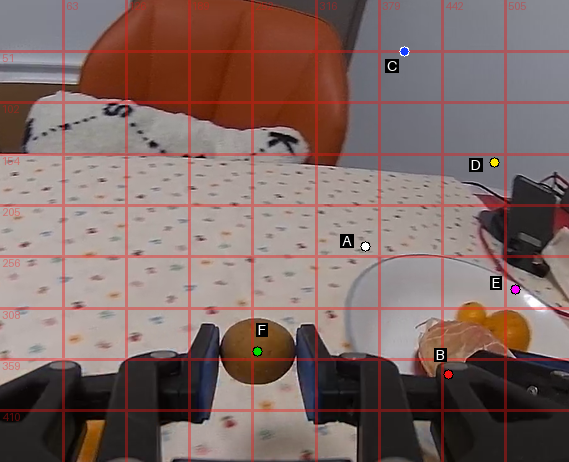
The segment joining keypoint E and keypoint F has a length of 29.5cm.
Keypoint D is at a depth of 116.5cm.
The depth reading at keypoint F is 14.4cm.
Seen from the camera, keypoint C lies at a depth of 149.9cm.
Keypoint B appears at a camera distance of 9.8cm.
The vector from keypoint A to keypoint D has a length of 91.2cm.
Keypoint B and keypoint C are 159.7cm apart.
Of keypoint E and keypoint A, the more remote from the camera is keypoint A.
